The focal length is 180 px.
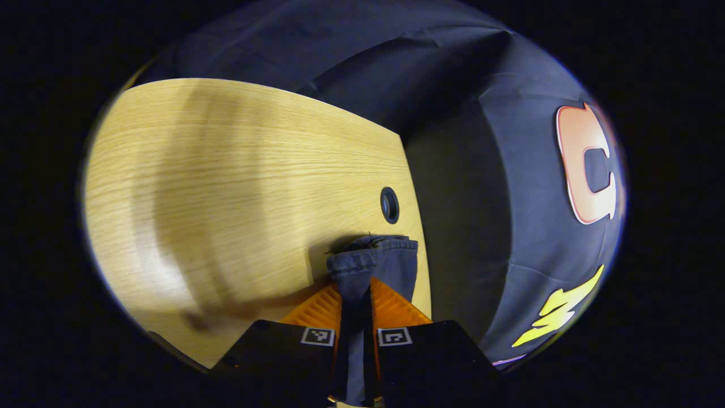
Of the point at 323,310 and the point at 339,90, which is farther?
the point at 339,90

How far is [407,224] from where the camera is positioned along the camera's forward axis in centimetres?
33.6

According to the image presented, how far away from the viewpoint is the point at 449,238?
365mm

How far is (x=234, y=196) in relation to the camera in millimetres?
96

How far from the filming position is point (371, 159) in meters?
0.259

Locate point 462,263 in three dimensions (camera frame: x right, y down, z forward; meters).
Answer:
(0.231, 0.144, 0.350)

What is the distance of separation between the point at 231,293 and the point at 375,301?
0.095 m

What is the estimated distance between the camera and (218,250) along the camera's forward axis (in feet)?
0.269

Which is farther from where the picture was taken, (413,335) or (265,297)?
(265,297)

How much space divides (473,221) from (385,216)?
202 mm

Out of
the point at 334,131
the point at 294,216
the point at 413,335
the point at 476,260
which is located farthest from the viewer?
the point at 476,260

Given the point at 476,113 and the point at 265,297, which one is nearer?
the point at 265,297

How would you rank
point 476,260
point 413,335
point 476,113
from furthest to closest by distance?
point 476,260, point 476,113, point 413,335

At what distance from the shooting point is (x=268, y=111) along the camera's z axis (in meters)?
0.121

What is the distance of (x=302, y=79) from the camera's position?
0.342m

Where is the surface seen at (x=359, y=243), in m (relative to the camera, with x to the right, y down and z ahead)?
(-0.002, 0.042, 0.183)

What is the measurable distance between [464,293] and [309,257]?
0.417m

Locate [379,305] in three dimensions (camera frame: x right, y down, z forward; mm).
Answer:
(11, 69, 98)

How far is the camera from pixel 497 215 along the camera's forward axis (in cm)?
28.3

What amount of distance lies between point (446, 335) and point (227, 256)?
129mm

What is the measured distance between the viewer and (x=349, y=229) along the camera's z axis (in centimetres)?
19.2

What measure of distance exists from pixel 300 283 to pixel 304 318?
0.048 metres

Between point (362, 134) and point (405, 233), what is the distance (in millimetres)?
205
